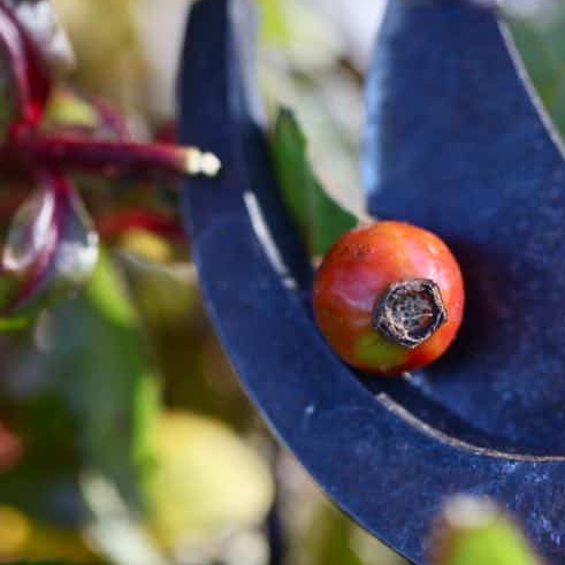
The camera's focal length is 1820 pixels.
The distance between the camera and the curved blade at 289,337 comes out to 17 centimetres.
The distance between the camera and point 396,62 comes out to 19 centimetres.
The distance between the camera and point 221,550 comes out to 24 centimetres.
The distance between the camera and the metal blade at 531,253 comes out to 17 centimetres.
The distance between the camera and point 279,406 comes out to 17 centimetres.
The distance between the camera and point 554,227 comes out to 17 centimetres.
The 3D distance between point 396,62 and the metal blade at 531,253 comes to 3 centimetres.
